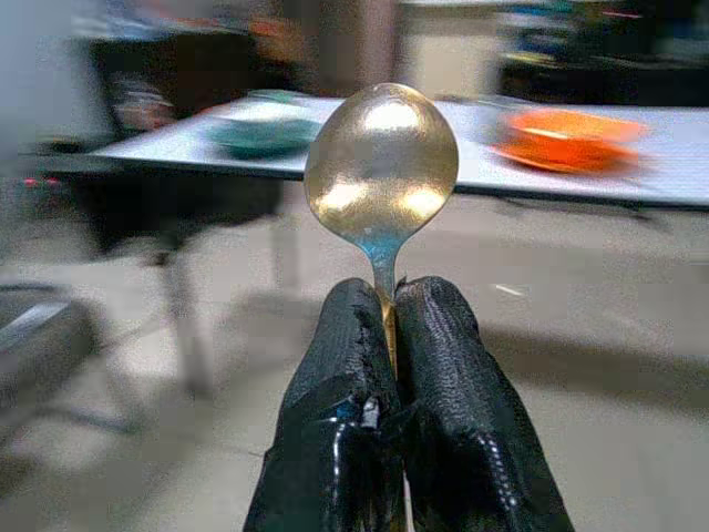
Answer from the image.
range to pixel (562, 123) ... 32 inches
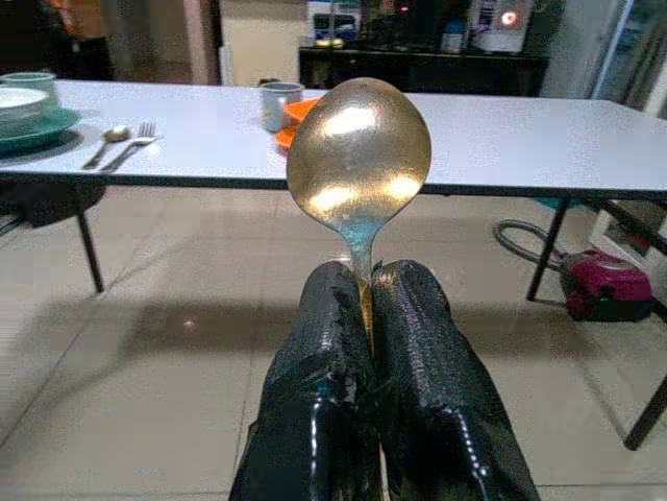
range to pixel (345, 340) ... 3 inches
